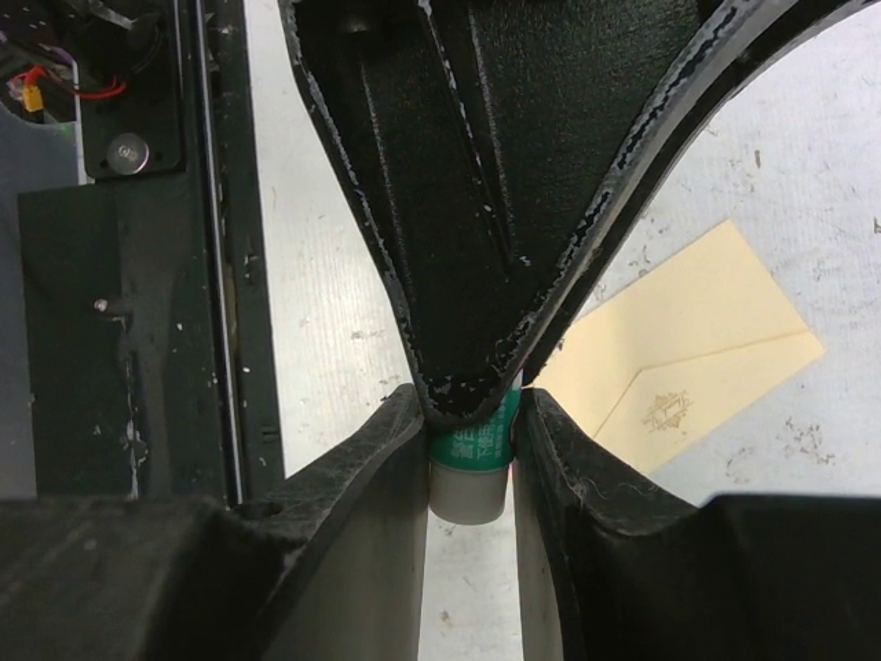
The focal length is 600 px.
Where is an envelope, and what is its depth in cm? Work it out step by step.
Position in the image: (699, 338)
Edge pixels: (627, 288), (719, 424)
Size in the image = √((719 − 627)² + (424 − 288)²) = 164 px
Actual size ≈ 10.8 cm
Depth = focal length × actual size ÷ size in the image = 600 × 10.8 ÷ 164 = 39.5 cm
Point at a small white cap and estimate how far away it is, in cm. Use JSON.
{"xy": [468, 495], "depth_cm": 13.2}
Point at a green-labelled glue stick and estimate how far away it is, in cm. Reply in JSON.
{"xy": [472, 455], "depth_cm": 12.6}
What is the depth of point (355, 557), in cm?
6.2
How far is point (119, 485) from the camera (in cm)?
40.8
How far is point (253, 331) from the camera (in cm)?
41.6
